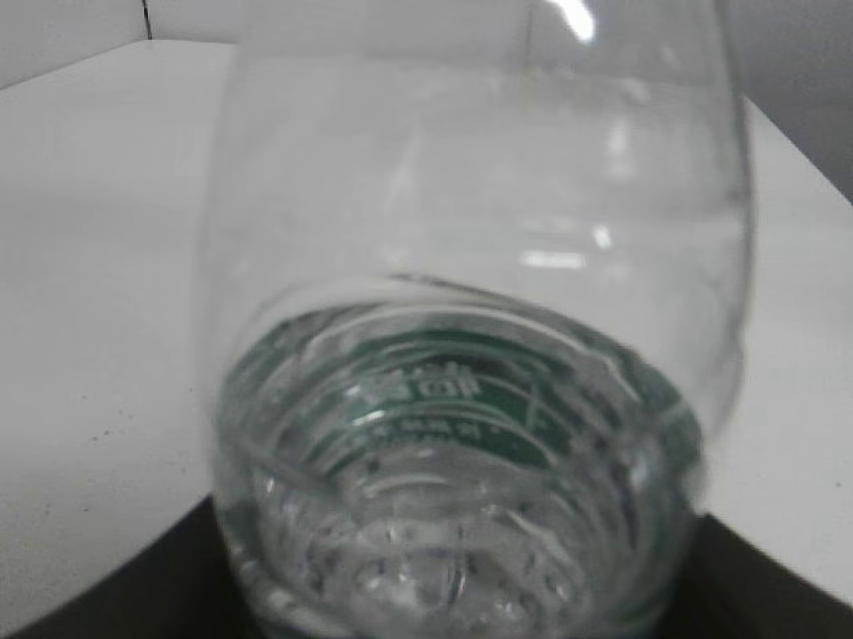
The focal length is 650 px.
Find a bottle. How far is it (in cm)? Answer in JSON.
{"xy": [477, 226], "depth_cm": 33.4}
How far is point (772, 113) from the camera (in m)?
0.595
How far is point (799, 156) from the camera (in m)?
0.445
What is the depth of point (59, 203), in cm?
33.8
